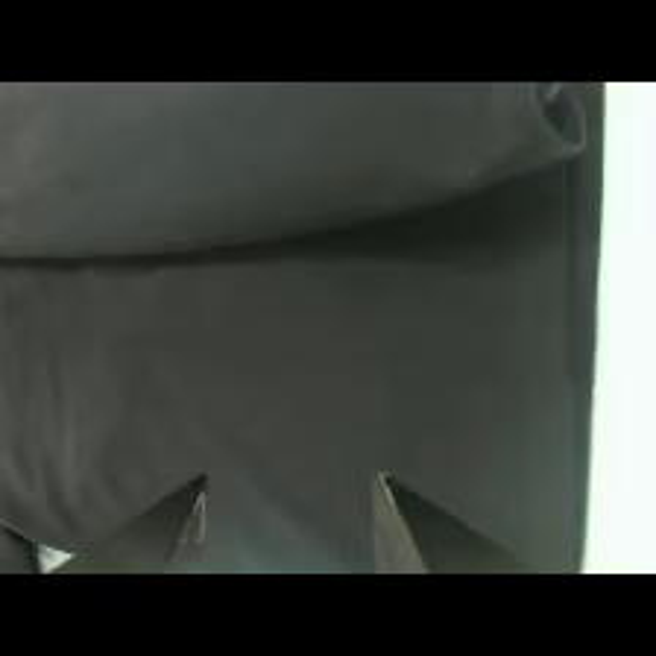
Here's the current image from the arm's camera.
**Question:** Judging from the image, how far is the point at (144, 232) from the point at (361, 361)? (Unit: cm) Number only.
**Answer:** 15.1

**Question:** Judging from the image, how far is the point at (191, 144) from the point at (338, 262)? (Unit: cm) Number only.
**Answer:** 10.4

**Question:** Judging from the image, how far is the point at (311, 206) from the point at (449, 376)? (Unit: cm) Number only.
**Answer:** 9.9

